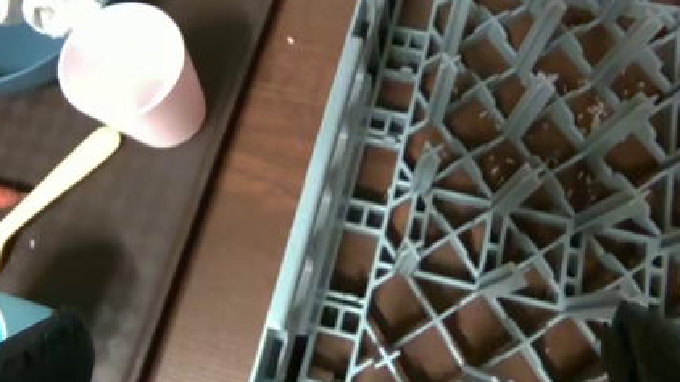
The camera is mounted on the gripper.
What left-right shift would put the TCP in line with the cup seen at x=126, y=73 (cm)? 14.1 to the left
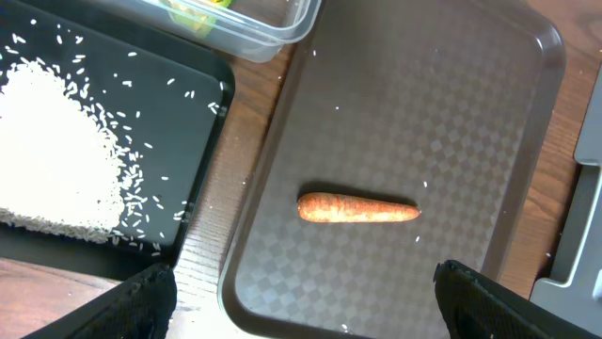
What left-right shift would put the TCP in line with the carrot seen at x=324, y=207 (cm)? 2.0 to the right
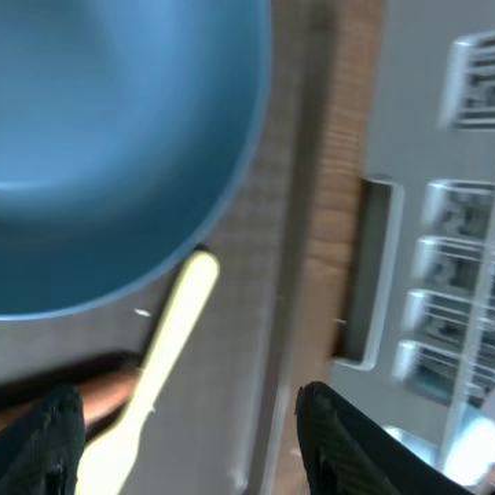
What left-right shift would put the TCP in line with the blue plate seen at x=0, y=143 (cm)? 7.7 to the left
